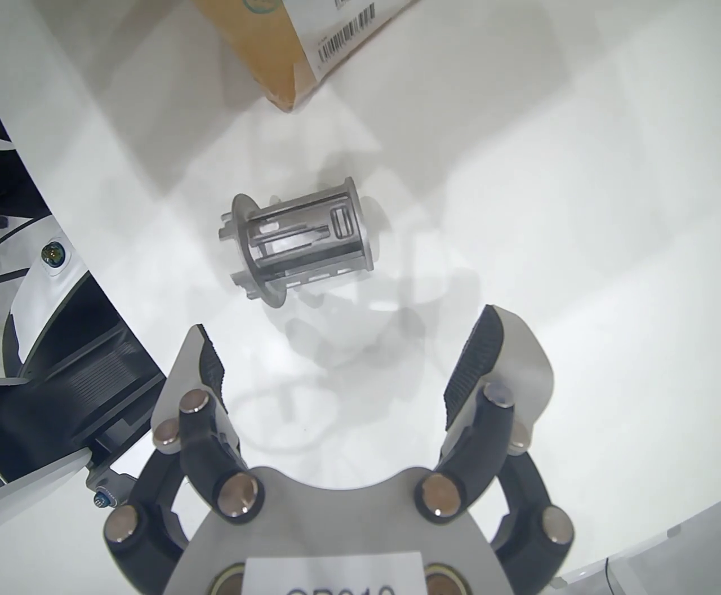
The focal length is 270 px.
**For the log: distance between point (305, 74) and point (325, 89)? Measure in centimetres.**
2.8 cm

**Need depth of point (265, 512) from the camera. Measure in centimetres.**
5.6 cm

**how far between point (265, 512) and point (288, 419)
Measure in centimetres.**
15.1 cm

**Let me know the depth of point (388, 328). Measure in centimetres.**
17.3 cm

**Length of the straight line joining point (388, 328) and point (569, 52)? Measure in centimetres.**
18.2 cm

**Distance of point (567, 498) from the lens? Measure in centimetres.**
17.7 cm

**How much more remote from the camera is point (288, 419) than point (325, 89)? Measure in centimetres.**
5.1 cm

